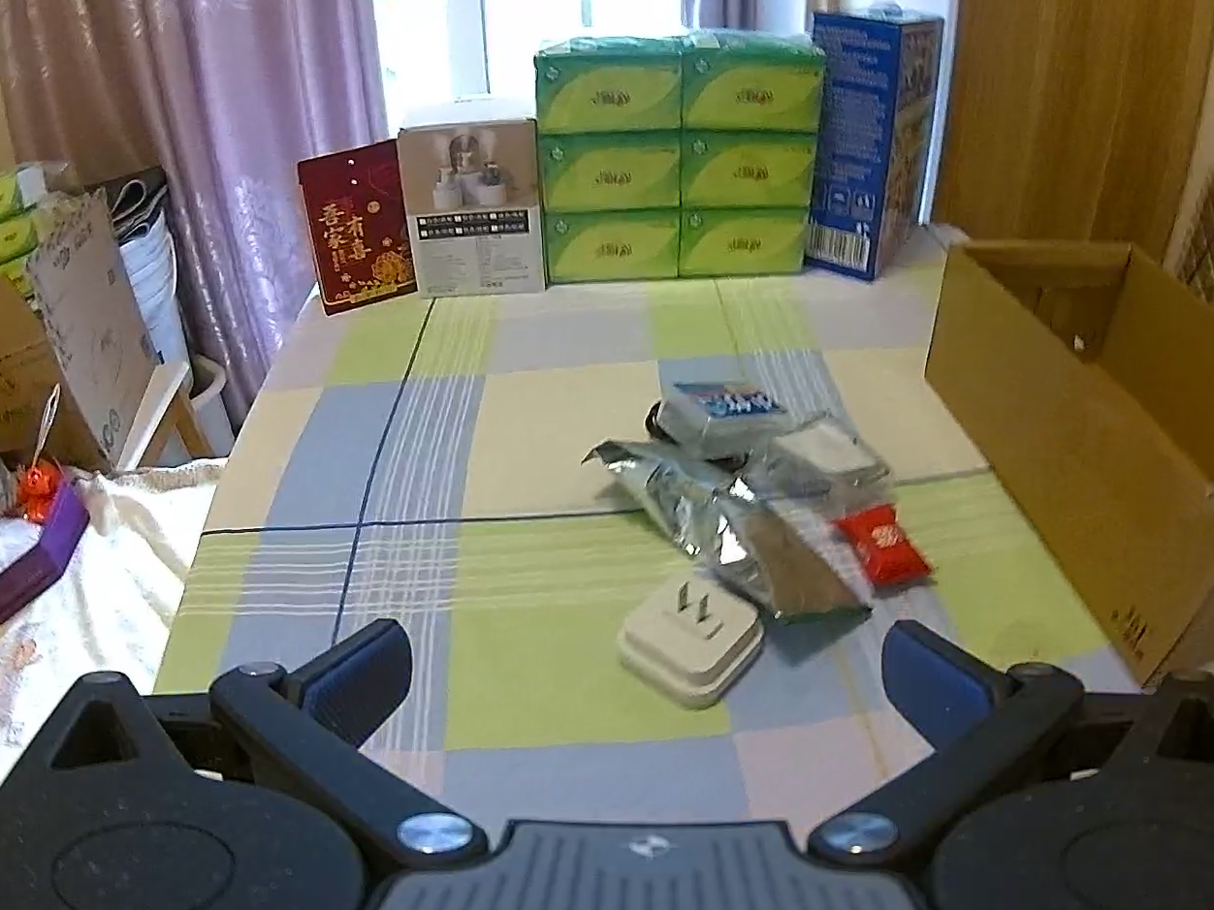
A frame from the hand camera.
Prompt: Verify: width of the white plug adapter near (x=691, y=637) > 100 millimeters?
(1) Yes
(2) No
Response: 2

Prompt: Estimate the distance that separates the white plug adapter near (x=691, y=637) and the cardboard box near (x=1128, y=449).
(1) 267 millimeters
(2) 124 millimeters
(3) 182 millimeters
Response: 1

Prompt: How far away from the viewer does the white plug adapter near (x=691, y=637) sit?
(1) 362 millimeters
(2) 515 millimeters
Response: 1

